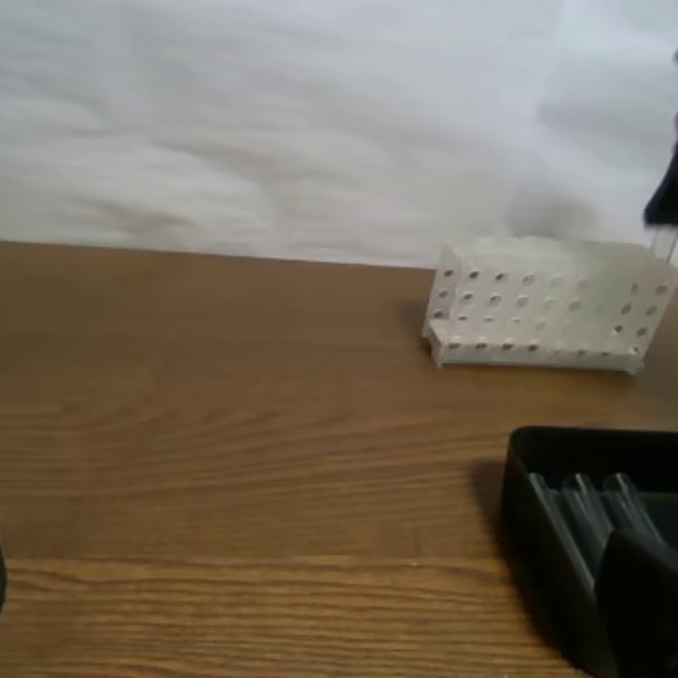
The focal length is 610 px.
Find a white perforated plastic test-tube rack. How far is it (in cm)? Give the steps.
Position in the image: (548, 302)
Edge pixels: (429, 298), (666, 308)
Apparent span = √((666 − 429)² + (308 − 298)²) = 237 px
Physical span ≈ 18.8 cm
Depth = focal length × physical span ÷ apparent span = 610 × 18.8 ÷ 237 = 48.4 cm
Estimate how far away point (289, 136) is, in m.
0.581
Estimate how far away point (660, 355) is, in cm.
54.5
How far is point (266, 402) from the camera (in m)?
0.420
